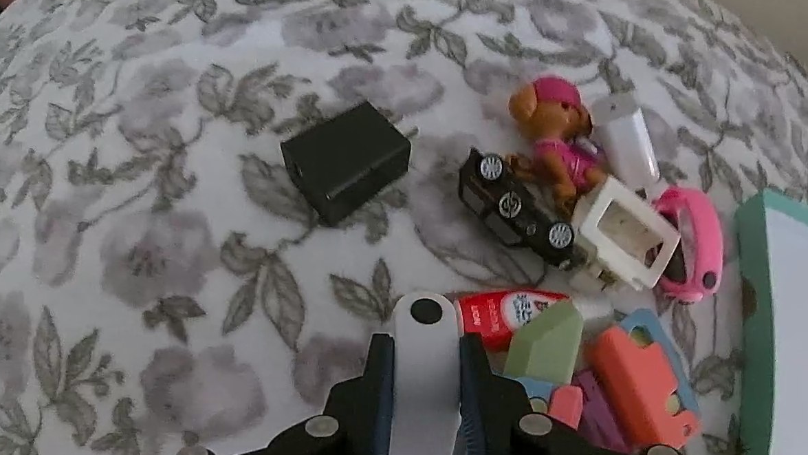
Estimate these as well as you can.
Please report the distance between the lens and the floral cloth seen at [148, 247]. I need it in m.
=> About 0.191 m from the camera.
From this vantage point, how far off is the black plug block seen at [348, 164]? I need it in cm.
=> Roughly 18.9 cm from the viewpoint.
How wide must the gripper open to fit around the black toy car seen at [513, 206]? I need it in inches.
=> 1.0 in, roughly.
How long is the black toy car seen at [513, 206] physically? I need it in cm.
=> Probably 6.8 cm.
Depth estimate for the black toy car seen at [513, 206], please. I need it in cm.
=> 18.4 cm or so.
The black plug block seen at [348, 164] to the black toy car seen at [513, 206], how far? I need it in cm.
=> About 7.6 cm apart.
